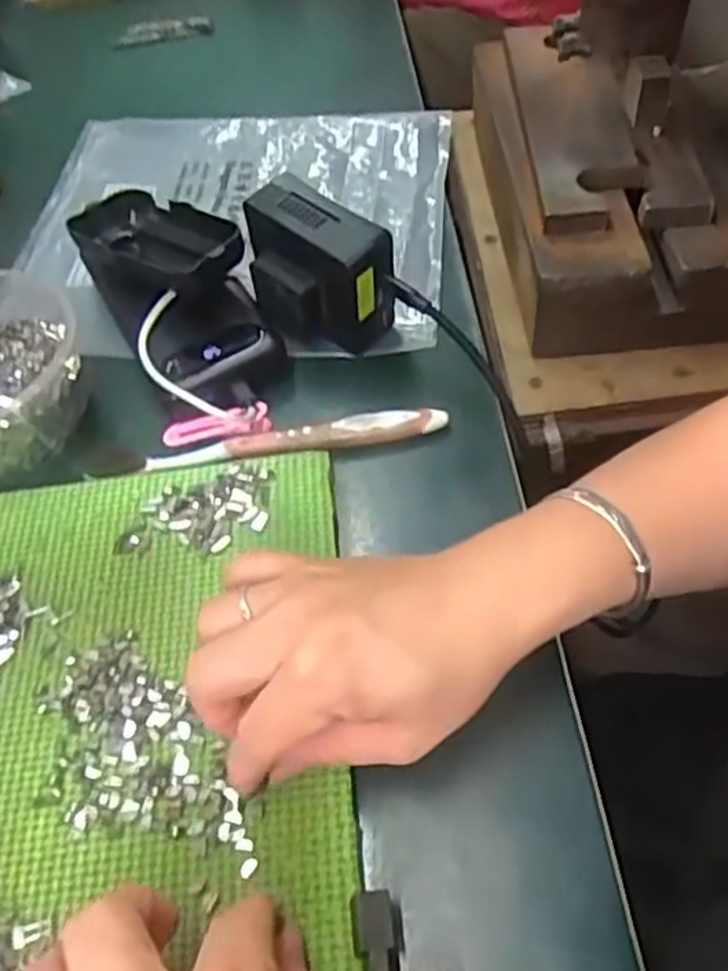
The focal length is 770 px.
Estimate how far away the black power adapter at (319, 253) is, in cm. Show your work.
Edges: (297, 177), (297, 340)
True size across the line of sight ≈ 8.8 cm
Apparent size = 340 - 177 = 163 px
Depth = focal length · true size / apparent size = 770 · 8.8 / 163 = 41.6 cm
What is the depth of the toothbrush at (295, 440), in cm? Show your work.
Edges: (148, 459), (448, 420)
True size across the line of sight ≈ 15.5 cm
Apparent size = √((448 - 148)² + (459 - 420)²) = 303 px
Depth = focal length · true size / apparent size = 770 · 15.5 / 303 = 39.4 cm
